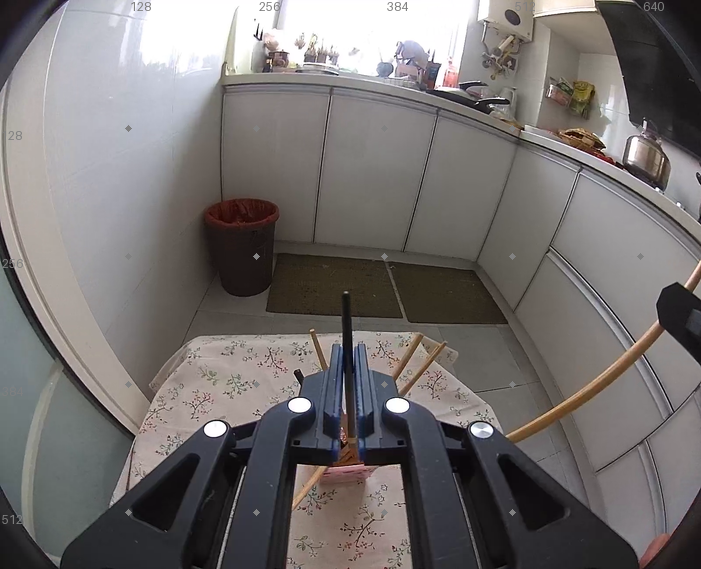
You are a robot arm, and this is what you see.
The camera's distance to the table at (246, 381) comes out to 40 centimetres.
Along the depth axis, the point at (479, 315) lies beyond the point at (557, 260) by 32 centimetres.
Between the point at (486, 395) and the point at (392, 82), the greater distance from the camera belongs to the point at (392, 82).
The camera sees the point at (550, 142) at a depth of 68 centimetres.
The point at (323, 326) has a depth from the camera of 90 centimetres.
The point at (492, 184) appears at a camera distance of 101 centimetres.
